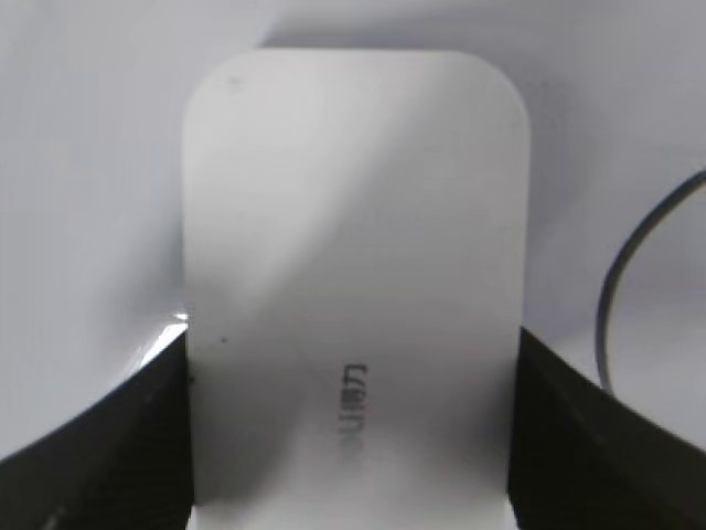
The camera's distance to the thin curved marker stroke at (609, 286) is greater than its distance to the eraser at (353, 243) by 0.049 m.
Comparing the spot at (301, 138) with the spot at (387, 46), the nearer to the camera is the spot at (301, 138).
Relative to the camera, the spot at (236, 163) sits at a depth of 0.097 m.
